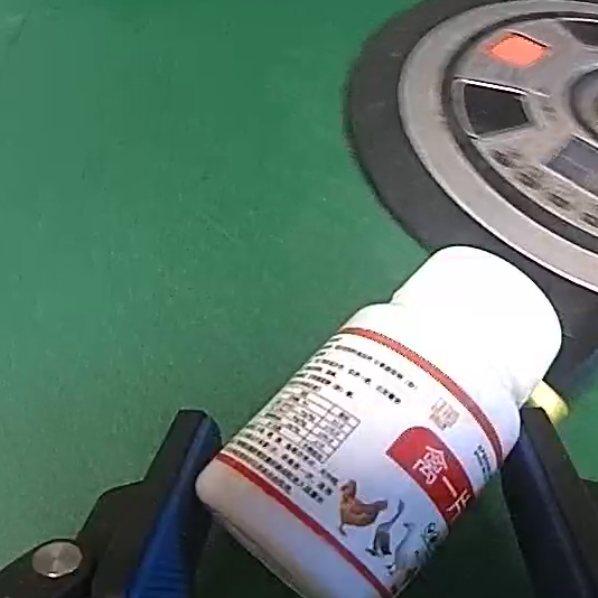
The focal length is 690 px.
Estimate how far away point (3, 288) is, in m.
0.186
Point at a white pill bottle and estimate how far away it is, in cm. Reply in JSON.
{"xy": [388, 446], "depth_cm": 9.1}
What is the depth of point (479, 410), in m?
0.098
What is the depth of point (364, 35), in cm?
28.4
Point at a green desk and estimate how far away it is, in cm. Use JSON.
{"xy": [57, 183], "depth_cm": 21.7}
